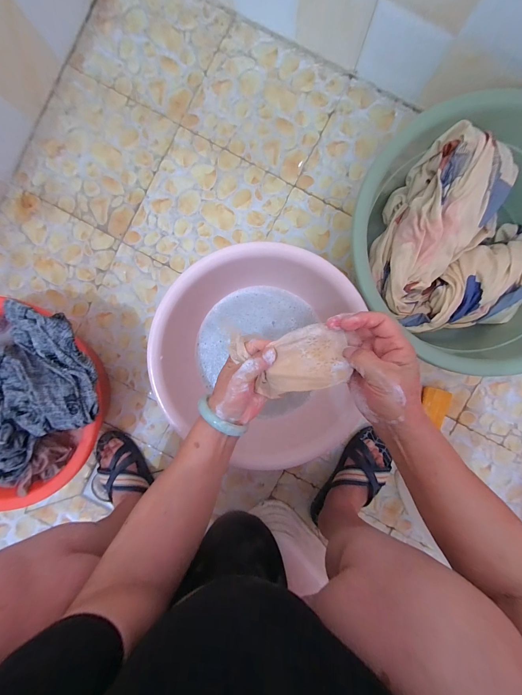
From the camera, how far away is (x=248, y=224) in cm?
58.6

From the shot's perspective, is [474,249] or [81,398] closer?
[81,398]

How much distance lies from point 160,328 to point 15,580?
13.19 inches

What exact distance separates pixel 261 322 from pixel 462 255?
40.7cm

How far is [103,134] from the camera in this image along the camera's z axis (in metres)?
0.58

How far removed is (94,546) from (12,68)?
0.84m

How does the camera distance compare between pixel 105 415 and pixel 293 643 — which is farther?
pixel 105 415

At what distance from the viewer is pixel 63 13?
532mm

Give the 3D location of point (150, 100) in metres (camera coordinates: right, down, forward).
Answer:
(-0.248, -0.554, 0.577)

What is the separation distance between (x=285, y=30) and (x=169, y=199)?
42.3 cm

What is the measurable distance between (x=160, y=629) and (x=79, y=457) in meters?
0.31

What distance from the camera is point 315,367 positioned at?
290 mm

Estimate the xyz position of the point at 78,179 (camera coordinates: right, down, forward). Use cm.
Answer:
(-41.4, -38.1, 58.5)

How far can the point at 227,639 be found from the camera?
12.40 inches

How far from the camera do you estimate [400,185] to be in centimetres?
51.0

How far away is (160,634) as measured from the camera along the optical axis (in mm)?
295

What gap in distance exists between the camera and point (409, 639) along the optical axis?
0.18 meters

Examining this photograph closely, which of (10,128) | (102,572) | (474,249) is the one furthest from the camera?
(10,128)

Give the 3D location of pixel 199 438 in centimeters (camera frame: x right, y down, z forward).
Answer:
(-7.5, 11.3, 31.4)

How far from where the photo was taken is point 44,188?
1.936 ft

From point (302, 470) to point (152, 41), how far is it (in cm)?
102.2

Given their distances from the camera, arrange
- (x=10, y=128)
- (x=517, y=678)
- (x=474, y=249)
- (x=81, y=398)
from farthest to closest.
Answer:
(x=10, y=128)
(x=474, y=249)
(x=81, y=398)
(x=517, y=678)

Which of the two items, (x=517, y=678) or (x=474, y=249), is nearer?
(x=517, y=678)
